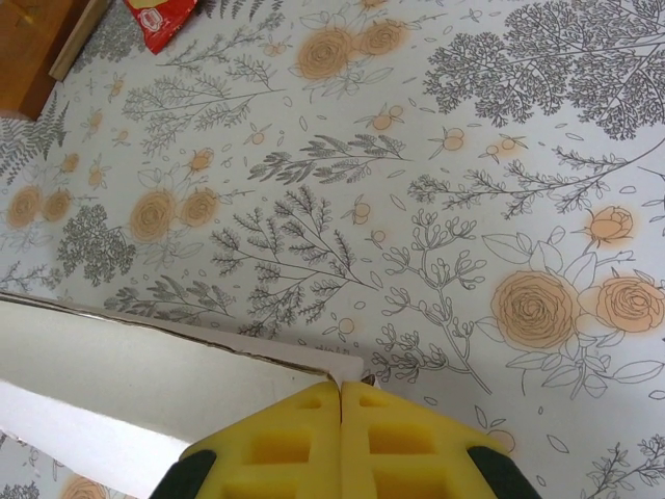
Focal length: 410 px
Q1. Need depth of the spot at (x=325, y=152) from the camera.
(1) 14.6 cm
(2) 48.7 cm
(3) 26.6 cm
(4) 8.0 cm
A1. (3) 26.6 cm

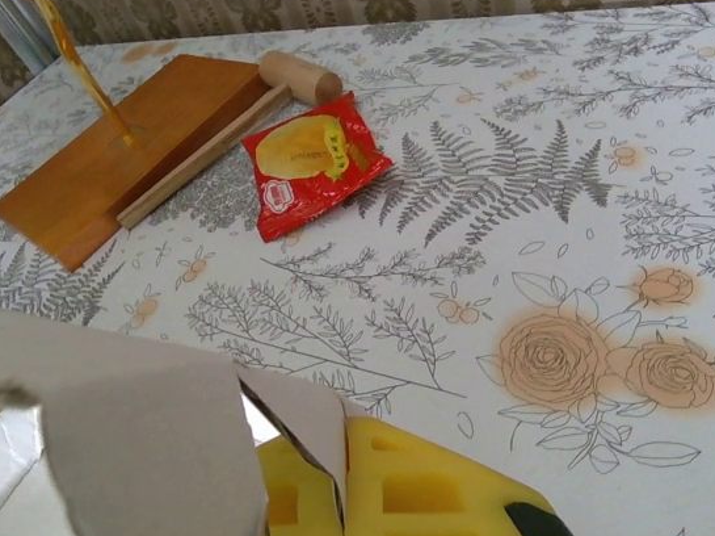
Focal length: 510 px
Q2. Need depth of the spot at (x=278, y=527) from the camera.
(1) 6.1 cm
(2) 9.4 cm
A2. (1) 6.1 cm

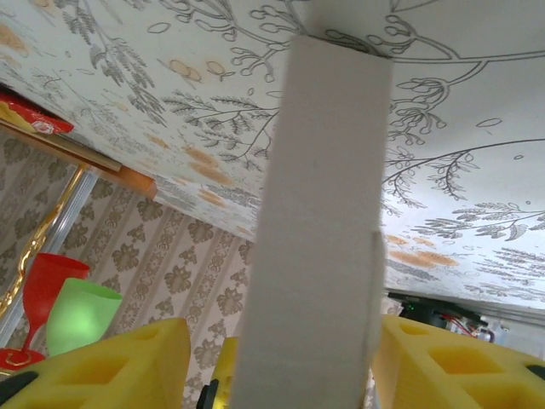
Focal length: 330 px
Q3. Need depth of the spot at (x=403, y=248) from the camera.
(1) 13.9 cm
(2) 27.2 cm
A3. (2) 27.2 cm

